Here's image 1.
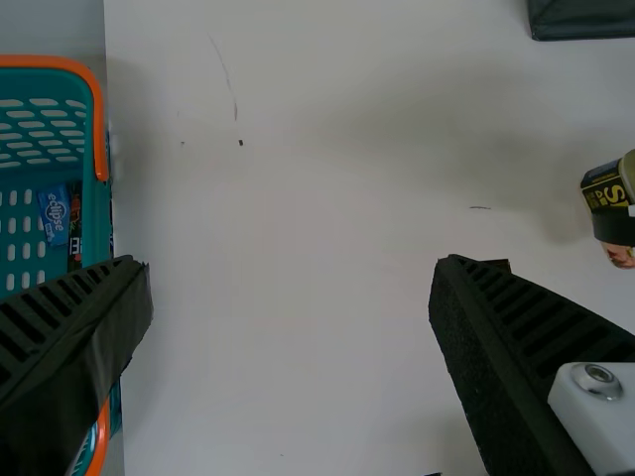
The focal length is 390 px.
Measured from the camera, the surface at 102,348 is 8.4 centimeters away.
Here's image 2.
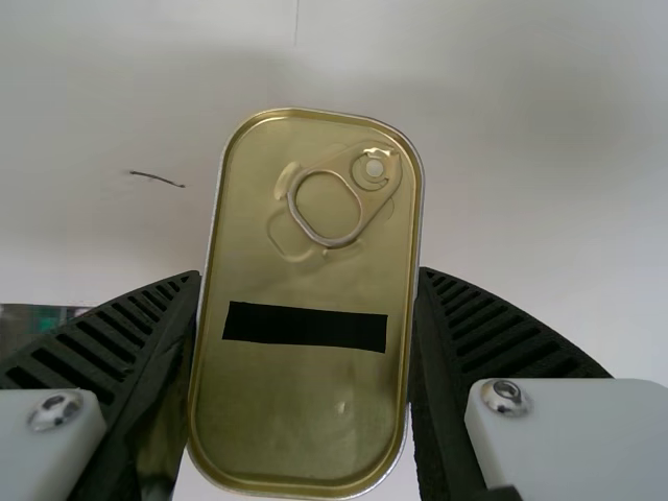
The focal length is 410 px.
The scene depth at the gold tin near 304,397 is 10.9 centimeters.
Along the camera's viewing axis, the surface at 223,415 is 10.7 centimeters out.
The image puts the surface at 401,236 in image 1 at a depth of 39.1 centimeters.
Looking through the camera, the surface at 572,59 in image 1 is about 46.0 centimeters away.
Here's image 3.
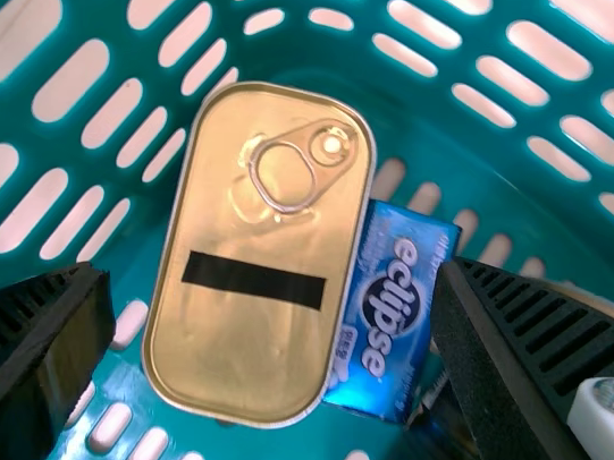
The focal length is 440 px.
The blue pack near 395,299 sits 16.0 centimeters from the camera.
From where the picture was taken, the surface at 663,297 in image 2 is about 24.2 centimeters away.
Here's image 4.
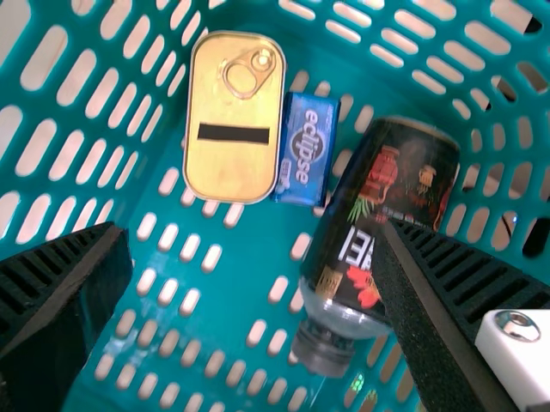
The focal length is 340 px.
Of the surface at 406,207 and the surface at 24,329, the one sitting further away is the surface at 406,207.
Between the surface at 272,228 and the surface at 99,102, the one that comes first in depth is the surface at 99,102.
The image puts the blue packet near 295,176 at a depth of 23.0 centimeters.
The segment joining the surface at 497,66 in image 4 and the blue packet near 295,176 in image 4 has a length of 13.3 centimeters.
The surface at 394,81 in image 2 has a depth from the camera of 19.4 centimeters.
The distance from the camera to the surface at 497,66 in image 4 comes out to 18.5 centimeters.
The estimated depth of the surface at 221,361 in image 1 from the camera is 34.9 centimeters.
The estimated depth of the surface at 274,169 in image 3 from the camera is 13.6 centimeters.
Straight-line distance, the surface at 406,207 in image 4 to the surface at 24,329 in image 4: 18.1 centimeters.
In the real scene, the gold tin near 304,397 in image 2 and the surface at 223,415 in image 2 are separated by 2.2 centimeters, point to point.
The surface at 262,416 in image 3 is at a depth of 13.2 centimeters.
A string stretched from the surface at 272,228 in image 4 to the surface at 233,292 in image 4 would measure 5.6 centimeters.
